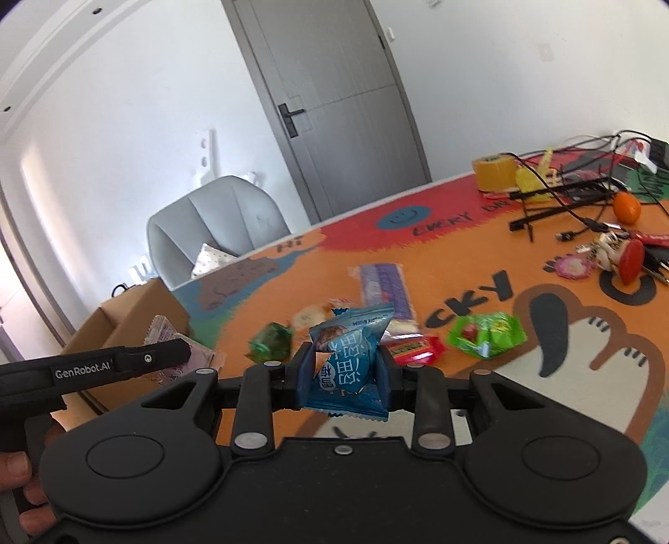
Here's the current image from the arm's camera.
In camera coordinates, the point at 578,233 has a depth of 29.1 centimetres.
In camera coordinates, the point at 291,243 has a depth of 60.0 centimetres.
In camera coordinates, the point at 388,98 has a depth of 176.4 centimetres.
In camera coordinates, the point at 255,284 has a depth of 49.0 centimetres.
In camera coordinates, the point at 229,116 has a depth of 169.6 centimetres.
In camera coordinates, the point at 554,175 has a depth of 40.7 centimetres.
